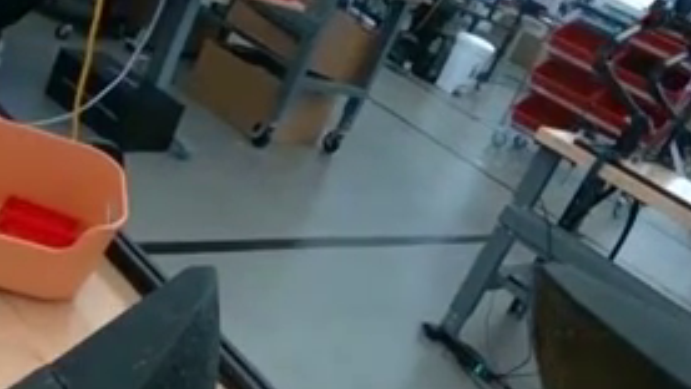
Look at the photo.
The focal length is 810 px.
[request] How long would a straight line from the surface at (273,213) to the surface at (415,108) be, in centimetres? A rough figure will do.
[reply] 222 cm.
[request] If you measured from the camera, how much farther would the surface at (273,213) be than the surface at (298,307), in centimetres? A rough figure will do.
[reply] 60 cm.
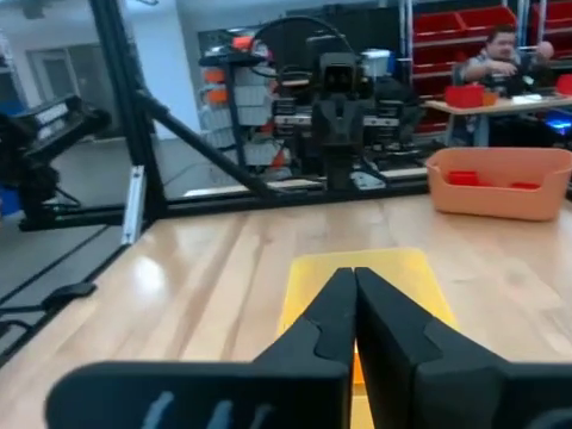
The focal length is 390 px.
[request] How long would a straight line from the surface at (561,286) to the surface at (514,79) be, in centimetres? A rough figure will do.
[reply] 247 cm.
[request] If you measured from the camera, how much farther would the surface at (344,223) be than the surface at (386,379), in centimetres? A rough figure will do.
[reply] 55 cm.
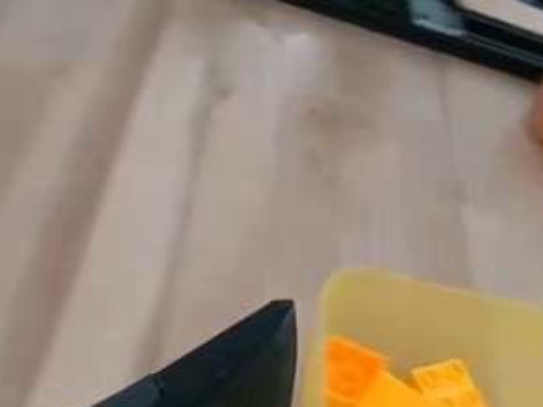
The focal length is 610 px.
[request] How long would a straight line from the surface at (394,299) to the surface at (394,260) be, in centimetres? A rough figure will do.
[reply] 9 cm.
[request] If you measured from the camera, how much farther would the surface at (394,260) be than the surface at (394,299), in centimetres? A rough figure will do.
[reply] 9 cm.
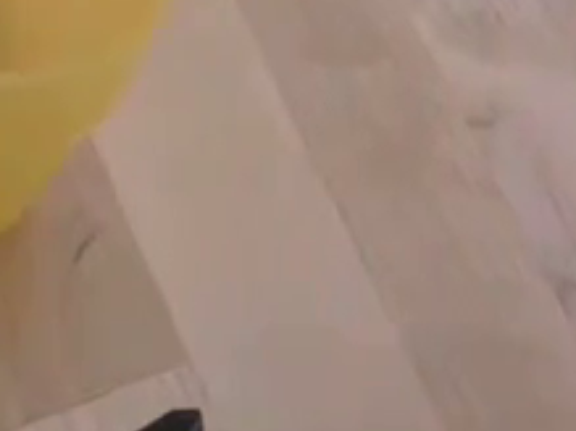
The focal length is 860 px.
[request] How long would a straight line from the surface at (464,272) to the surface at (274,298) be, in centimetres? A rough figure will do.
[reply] 5 cm.
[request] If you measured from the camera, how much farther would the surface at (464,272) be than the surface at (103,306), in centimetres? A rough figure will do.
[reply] 4 cm.
